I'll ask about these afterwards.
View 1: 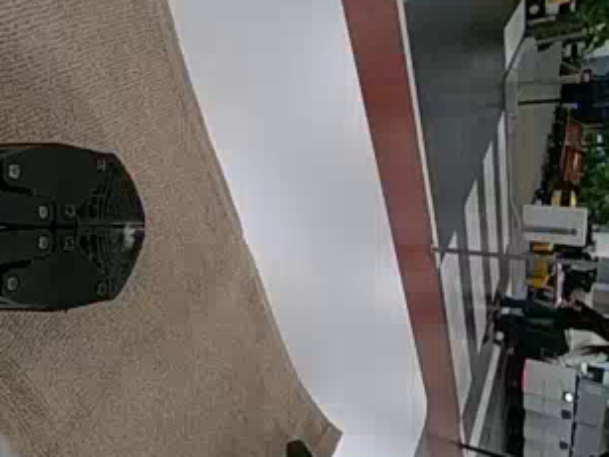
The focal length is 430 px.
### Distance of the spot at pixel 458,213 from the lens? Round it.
4.2 m.

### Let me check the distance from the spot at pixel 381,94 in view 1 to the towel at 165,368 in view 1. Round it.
2.5 m.

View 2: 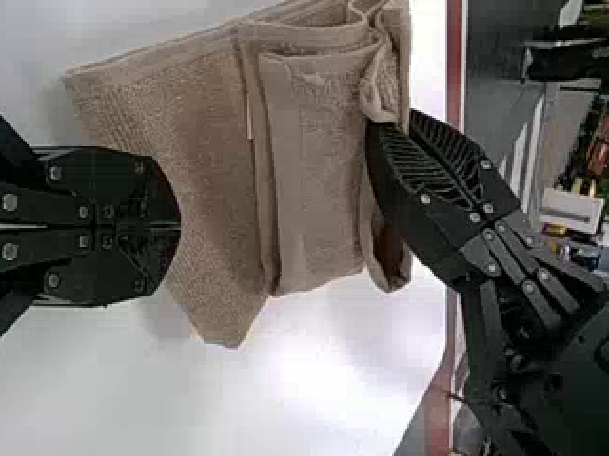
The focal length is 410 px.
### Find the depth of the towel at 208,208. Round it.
0.2 m.

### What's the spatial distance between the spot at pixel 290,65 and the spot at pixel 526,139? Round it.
5.8 m.

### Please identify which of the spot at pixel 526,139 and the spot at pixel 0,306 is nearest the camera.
The spot at pixel 0,306.

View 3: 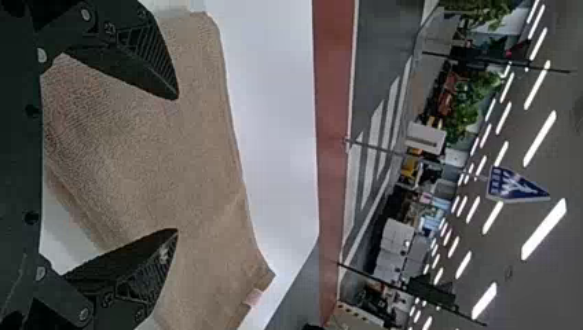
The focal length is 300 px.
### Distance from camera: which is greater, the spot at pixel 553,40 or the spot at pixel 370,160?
The spot at pixel 553,40.

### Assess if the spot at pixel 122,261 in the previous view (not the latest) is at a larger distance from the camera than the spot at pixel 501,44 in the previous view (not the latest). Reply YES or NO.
NO.

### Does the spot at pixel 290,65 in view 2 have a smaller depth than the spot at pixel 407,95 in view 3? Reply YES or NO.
YES.

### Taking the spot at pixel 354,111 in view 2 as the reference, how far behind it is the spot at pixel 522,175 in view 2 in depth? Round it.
5.1 m.

